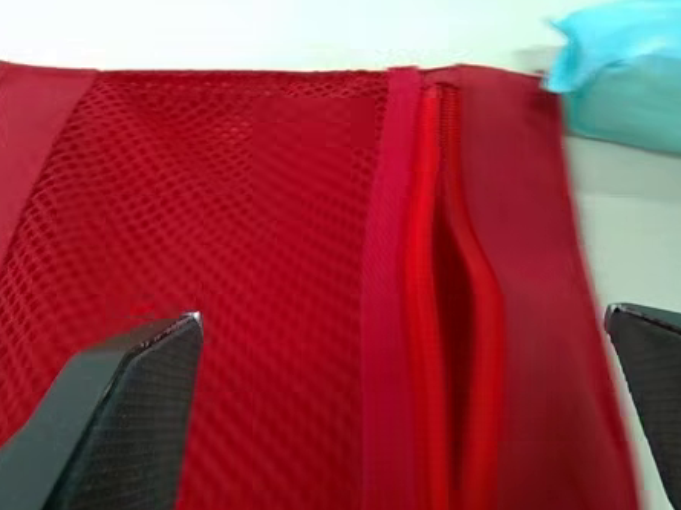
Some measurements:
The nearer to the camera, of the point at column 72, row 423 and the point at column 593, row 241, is the point at column 72, row 423.
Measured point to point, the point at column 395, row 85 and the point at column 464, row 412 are 11 centimeters apart.
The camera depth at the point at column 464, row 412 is 12 centimeters.
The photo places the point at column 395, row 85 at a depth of 19 centimeters.
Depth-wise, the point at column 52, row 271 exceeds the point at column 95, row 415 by 9 centimeters.
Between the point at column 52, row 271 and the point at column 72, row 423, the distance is 11 centimeters.
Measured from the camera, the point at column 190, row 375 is 10 centimeters away.
